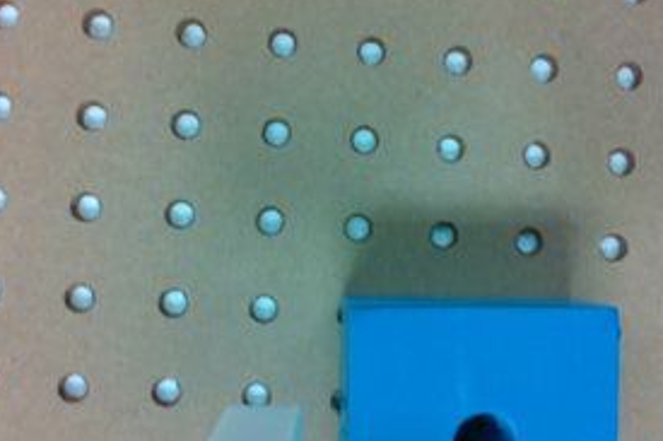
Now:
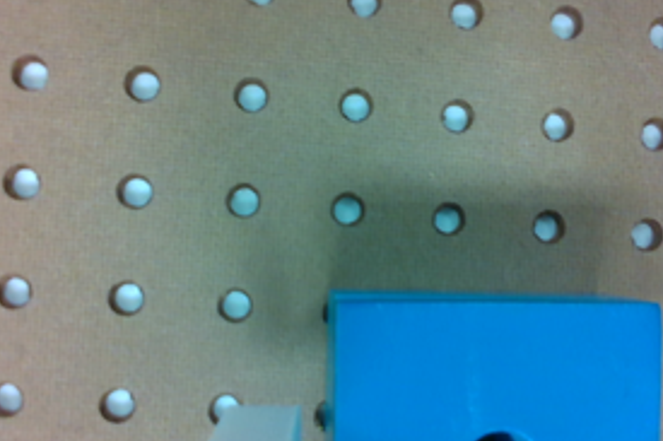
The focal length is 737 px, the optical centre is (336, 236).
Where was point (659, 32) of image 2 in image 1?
[625, 74]
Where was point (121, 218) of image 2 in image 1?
[168, 236]
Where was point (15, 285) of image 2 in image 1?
[81, 292]
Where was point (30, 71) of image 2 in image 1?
[91, 113]
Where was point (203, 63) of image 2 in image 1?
[236, 106]
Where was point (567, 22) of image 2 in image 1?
[545, 67]
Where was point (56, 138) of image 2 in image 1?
[114, 170]
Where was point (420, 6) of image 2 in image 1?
[419, 55]
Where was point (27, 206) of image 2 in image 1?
[91, 227]
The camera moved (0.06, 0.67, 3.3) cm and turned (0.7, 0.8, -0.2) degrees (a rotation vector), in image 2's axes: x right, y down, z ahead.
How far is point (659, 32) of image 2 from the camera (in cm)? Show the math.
Match in image 1: (625, 74)
Lens distortion: small
Corrected for the turn = (625, 74) rotated by (-0.7, -0.8, 0.2) degrees = (613, 85)
Disparity in y = 85 − 32 = 53 px
Pixels from centre = 85 − 236 = -151 px
Depth = (focal length × move down − pixels from centre × move ahead) / disparity = (737 × 0.67 − (-151) × 3.3) / 53 = (493.79 − (-498.3)) / 53 = 992.09 / 53 = 18.7 cm
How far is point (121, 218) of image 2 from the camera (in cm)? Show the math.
Match in image 1: (168, 236)
Lens distortion: small
Corrected for the turn = (168, 236) rotated by (-0.7, -0.8, 0.2) degrees = (157, 244)
Disparity in x = 157 − 121 = 36 px
Pixels from centre = 157 − 336 = -179 px
Depth = (focal length × move right − pixels from centre × move ahead) / disparity = (737 × 0.06 − (-179) × 3.3) / 36 = (44.22 − (-590.7)) / 36 = 634.92 / 36 = 17.6 cm
